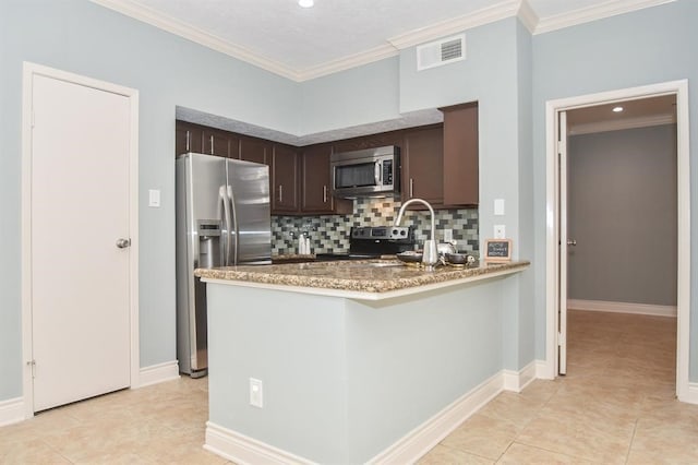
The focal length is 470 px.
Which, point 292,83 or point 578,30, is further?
point 292,83

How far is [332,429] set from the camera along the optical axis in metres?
1.92

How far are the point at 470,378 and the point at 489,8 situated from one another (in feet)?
8.38

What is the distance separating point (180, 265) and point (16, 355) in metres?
1.19

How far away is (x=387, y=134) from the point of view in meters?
4.63

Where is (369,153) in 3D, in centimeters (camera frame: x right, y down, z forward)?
(20, -77, 459)

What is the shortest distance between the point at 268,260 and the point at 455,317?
194 centimetres

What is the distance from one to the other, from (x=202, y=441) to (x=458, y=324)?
1.53 metres

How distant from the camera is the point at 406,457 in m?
2.21

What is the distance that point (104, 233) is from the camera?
10.4 feet

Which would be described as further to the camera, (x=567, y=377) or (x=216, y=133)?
(x=216, y=133)

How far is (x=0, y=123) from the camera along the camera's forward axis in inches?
106

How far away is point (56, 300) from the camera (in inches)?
115

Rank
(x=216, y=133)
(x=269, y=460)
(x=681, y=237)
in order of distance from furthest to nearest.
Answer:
(x=216, y=133), (x=681, y=237), (x=269, y=460)

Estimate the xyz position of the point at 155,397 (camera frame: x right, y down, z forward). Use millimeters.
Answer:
(-1276, 1089, 3123)

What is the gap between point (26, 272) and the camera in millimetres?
2777

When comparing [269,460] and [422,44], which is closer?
[269,460]

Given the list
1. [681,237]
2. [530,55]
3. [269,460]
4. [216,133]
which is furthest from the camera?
[216,133]

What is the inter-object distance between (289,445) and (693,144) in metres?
3.05

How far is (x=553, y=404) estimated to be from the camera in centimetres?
302

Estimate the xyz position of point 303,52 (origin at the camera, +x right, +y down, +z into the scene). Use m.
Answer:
(-0.40, -1.59, 4.20)

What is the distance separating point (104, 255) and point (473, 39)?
3064mm

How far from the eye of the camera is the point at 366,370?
6.59 ft
